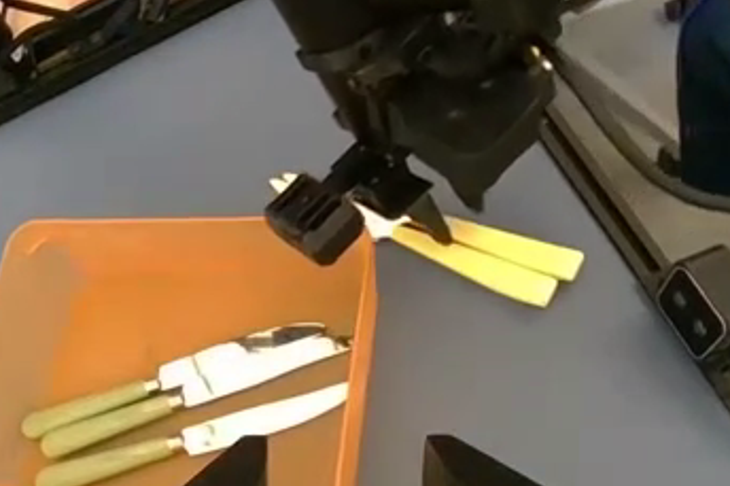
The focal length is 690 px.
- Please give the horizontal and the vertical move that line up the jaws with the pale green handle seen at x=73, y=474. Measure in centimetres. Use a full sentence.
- To point right at the pale green handle seen at x=73, y=474, I need to shift 14.7 centimeters left and 18.0 centimeters down.
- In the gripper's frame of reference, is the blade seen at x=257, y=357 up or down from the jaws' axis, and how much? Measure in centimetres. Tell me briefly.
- Go 10.8 centimeters down.
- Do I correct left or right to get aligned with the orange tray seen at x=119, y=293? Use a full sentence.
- To bring the tool in line with the orange tray, nudge it left.
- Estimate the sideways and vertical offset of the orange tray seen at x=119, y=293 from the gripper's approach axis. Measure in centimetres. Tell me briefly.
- You'd move 13.0 centimeters left and 8.5 centimeters down.
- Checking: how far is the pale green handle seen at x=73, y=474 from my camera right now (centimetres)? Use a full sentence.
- The pale green handle seen at x=73, y=474 is at a depth of 45.0 centimeters.
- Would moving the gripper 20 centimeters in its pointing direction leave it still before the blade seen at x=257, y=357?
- Yes.
